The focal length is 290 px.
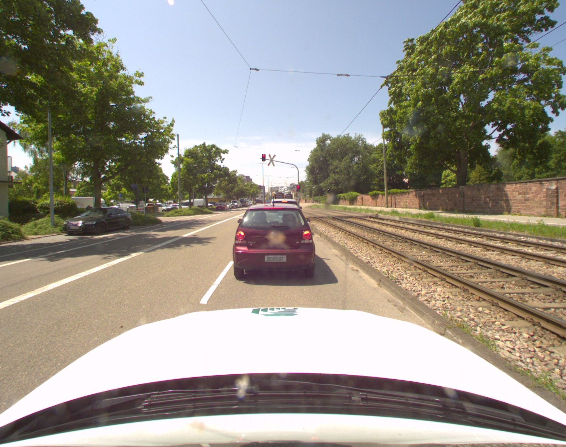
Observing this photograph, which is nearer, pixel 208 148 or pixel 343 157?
pixel 208 148

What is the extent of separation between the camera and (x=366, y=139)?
232 feet

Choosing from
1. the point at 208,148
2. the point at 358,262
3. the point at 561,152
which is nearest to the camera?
the point at 358,262

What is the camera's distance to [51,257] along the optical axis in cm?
835

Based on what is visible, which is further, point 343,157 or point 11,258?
point 343,157

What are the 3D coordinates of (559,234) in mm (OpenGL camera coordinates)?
(8700, -294, -9464)

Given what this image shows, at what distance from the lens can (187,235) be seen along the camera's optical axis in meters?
12.9

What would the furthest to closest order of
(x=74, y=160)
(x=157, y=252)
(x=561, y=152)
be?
(x=561, y=152) → (x=74, y=160) → (x=157, y=252)

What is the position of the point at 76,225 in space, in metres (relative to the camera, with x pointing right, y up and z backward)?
(-10.90, -0.11, -14.63)

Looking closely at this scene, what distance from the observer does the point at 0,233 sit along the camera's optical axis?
12.1 metres

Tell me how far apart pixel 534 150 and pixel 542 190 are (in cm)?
839

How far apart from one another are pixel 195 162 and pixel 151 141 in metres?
20.8

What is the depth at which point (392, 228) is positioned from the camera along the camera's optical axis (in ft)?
48.7

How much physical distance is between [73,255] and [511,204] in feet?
74.8

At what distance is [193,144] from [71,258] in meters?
35.1

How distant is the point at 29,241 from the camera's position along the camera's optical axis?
41.3ft

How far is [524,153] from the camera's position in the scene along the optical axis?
23510 mm

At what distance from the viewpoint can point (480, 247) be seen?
29.3 ft

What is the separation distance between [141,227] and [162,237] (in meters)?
9.49

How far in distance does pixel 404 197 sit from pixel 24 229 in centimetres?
3351

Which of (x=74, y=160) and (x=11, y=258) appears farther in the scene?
(x=74, y=160)

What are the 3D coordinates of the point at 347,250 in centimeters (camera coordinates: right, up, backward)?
(179, -73, -825)

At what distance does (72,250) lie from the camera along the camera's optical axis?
975 centimetres
